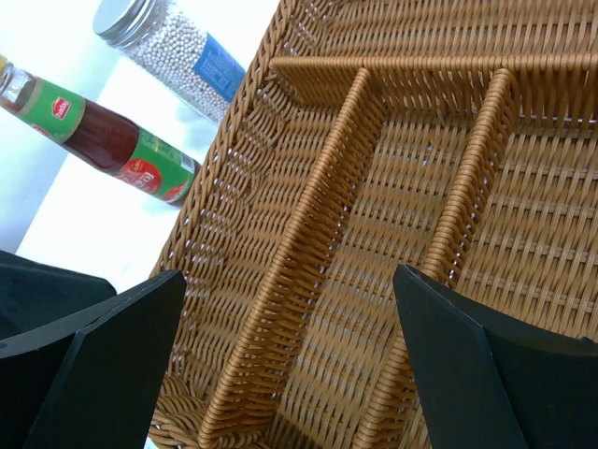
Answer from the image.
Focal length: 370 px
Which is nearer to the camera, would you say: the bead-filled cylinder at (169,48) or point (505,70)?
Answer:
point (505,70)
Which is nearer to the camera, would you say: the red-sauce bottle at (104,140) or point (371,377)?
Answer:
point (371,377)
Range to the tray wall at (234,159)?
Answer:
about 29.7 centimetres
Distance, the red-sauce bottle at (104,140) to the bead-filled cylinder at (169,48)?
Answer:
about 9.1 centimetres
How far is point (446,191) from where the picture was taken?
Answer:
about 23.7 centimetres
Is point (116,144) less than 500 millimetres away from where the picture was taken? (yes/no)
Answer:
yes
